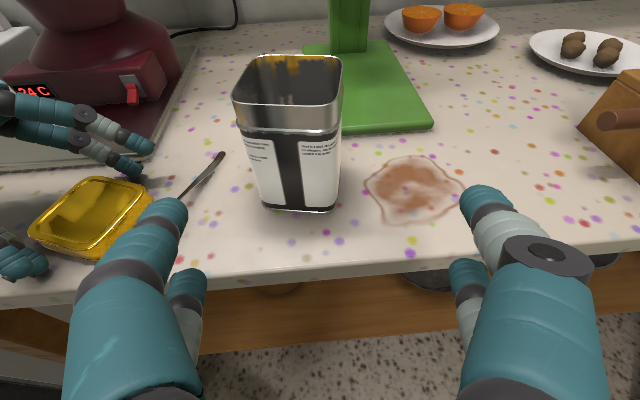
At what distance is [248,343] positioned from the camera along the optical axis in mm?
701

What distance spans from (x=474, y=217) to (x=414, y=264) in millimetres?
146

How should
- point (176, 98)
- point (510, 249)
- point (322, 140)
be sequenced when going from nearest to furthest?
point (510, 249) < point (322, 140) < point (176, 98)

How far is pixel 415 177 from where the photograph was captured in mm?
284

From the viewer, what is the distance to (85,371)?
44 mm

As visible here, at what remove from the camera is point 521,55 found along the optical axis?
451 mm

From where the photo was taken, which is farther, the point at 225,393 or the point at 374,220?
the point at 225,393

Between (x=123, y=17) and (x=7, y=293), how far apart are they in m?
0.352

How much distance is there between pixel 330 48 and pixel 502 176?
320 millimetres

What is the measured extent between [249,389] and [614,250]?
99.0 cm

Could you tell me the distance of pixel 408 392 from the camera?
2.852 ft

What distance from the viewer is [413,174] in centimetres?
28.7

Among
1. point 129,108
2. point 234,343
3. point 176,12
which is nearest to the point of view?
point 129,108

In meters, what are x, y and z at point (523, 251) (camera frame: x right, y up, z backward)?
(0.051, -0.013, -0.068)

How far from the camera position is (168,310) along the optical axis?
6.2 cm

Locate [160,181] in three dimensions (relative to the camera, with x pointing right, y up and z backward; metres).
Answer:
(-0.171, 0.020, -0.294)

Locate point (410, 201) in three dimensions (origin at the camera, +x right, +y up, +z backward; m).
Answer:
(0.087, -0.001, -0.264)

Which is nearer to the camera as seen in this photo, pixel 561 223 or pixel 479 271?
pixel 479 271

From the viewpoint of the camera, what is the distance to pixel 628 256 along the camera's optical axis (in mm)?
816

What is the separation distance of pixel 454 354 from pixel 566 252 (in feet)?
3.546

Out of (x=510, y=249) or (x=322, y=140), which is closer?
(x=510, y=249)

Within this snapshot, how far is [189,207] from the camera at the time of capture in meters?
0.269

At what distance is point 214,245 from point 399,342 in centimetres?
93.2
